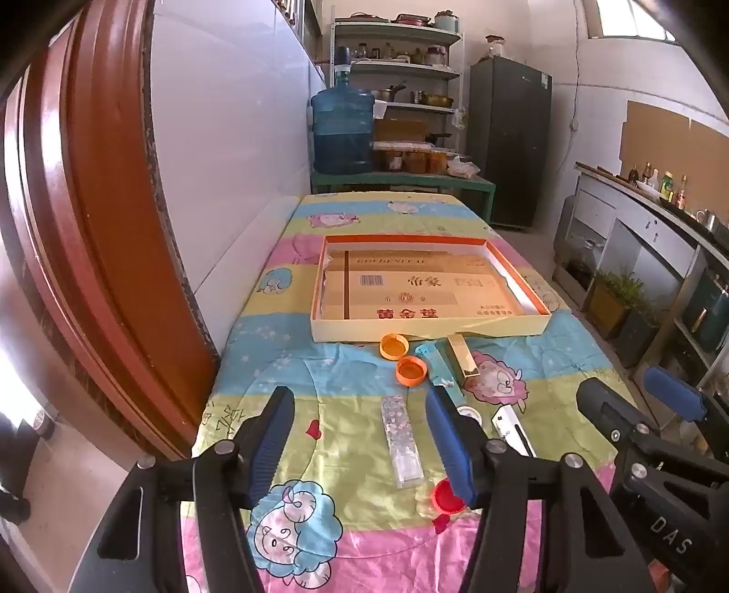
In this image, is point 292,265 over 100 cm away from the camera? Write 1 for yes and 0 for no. 0
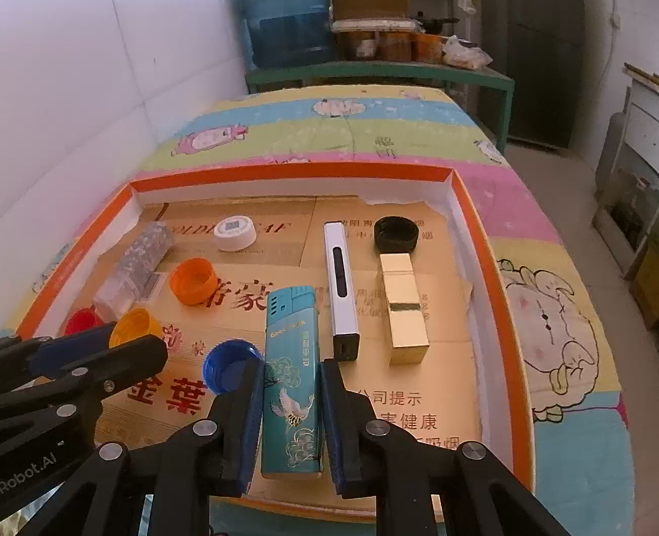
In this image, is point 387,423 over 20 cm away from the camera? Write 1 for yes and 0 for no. 0
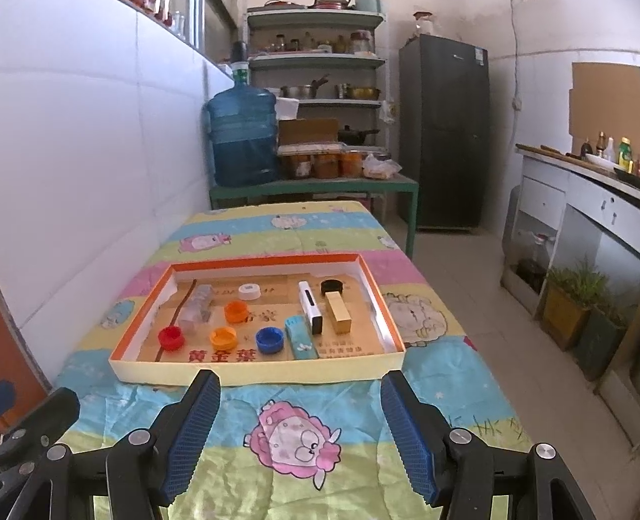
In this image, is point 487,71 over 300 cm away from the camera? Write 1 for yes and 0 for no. 0
